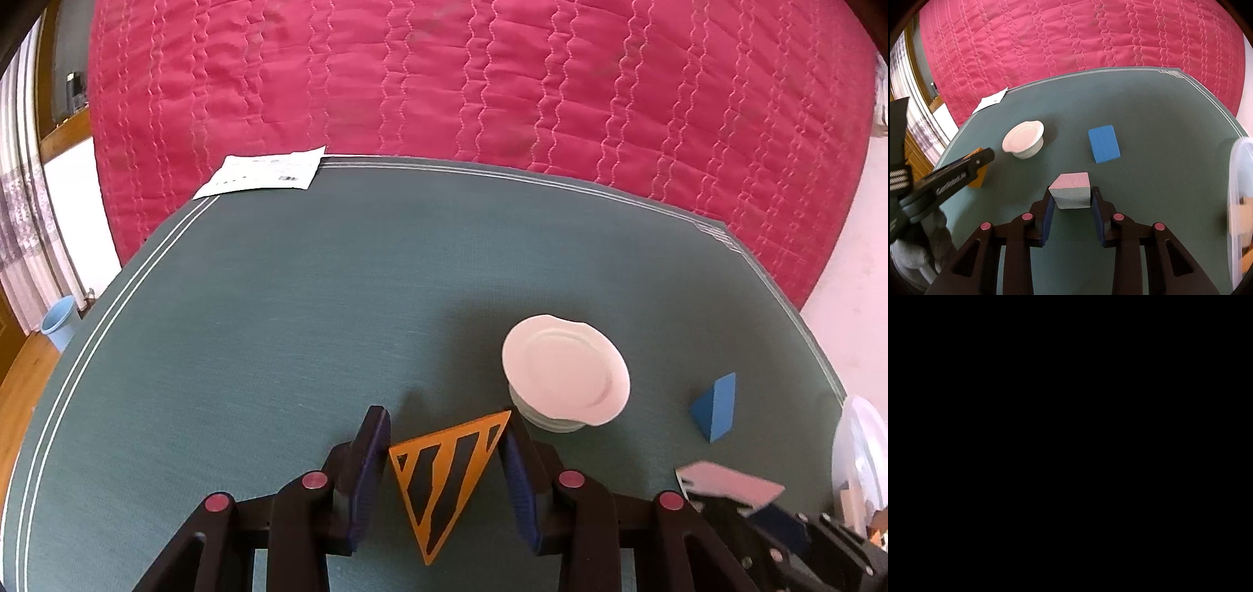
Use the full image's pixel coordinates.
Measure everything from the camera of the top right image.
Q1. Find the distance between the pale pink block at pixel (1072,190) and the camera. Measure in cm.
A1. around 10.7 cm

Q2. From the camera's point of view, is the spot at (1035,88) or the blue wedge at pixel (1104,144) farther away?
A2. the spot at (1035,88)

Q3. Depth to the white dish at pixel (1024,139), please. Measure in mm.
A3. around 180 mm

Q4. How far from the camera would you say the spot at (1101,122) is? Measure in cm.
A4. around 20.4 cm

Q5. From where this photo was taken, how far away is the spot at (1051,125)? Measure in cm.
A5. around 22.8 cm

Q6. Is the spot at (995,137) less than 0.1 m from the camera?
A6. no

